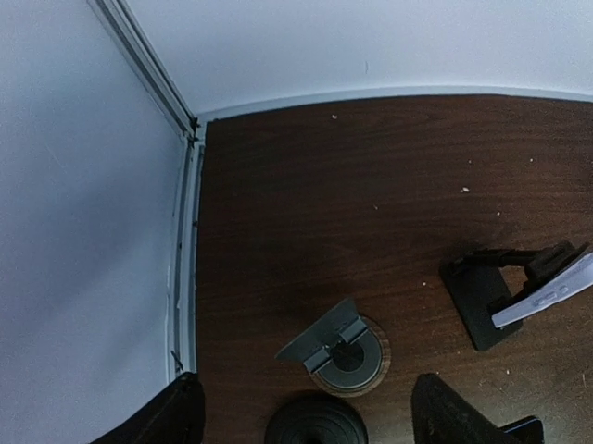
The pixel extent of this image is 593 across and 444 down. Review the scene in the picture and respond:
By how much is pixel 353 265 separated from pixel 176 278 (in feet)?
0.774

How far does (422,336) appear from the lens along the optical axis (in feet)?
1.044

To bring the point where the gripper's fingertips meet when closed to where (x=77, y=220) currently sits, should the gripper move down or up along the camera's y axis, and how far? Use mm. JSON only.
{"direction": "up", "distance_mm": 63}

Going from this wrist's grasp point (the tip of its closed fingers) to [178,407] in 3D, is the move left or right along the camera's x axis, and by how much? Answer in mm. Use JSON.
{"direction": "left", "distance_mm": 37}

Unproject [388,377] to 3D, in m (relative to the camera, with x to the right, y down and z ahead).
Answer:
(0.091, 0.160, 0.307)

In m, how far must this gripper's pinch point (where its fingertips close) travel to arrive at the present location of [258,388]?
0.263

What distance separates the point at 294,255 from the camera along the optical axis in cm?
37.0

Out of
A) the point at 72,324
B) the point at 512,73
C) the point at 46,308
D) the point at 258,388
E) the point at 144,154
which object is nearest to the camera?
the point at 46,308

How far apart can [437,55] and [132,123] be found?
1.497ft

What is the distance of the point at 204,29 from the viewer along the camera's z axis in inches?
13.59

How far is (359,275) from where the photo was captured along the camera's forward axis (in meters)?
0.352

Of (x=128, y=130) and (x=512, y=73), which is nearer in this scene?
(x=128, y=130)

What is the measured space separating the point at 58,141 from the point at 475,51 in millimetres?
565

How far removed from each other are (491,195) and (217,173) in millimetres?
381

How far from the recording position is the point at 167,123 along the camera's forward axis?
0.452 meters

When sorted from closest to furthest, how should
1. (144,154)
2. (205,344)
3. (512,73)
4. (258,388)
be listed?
1. (258,388)
2. (205,344)
3. (144,154)
4. (512,73)

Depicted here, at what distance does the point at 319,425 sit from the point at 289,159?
33.3cm

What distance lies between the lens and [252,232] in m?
0.387

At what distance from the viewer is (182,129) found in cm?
48.5

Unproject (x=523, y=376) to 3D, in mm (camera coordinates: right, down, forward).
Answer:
(260, 172, 280)

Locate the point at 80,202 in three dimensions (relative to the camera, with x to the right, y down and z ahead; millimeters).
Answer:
(-223, -29, 254)

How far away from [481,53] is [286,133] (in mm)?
342

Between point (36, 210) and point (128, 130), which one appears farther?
point (128, 130)

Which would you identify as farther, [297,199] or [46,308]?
[297,199]

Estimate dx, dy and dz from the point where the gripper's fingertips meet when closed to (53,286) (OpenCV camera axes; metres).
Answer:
(-0.217, -0.006, 0.112)

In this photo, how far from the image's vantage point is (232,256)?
37.9 cm

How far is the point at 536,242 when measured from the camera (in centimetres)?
33.5
